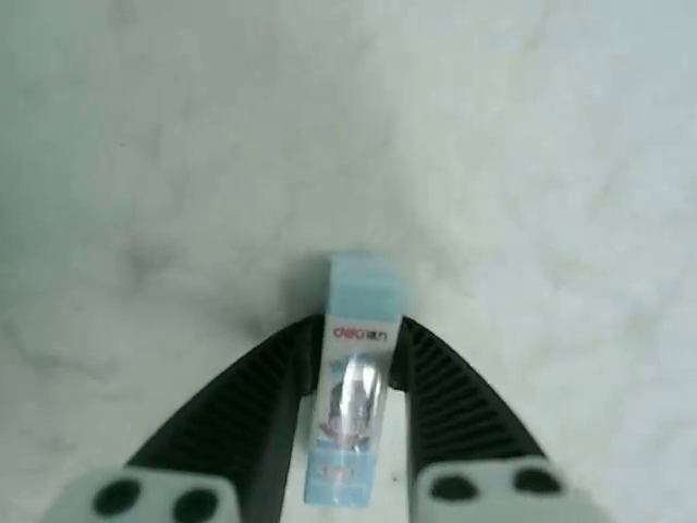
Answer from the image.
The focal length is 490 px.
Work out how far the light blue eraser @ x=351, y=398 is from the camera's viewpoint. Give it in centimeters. 11.8
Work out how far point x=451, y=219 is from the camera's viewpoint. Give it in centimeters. 12.6
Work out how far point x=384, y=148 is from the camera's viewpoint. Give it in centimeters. 12.0
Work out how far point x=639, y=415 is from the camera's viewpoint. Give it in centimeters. 14.4
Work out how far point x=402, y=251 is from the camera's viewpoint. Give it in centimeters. 12.8
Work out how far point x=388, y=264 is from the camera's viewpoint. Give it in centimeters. 12.8
